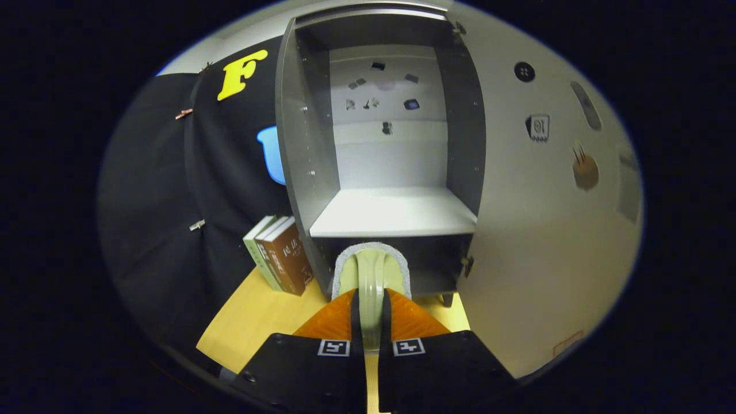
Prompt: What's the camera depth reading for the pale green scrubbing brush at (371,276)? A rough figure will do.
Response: roughly 6 in

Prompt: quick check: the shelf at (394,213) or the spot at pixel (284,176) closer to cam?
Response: the spot at pixel (284,176)

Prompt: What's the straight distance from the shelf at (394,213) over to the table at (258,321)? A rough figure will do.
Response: roughly 22 in

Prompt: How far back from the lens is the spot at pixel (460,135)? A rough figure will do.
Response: roughly 15 in

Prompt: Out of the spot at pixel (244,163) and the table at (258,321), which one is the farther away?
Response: the spot at pixel (244,163)

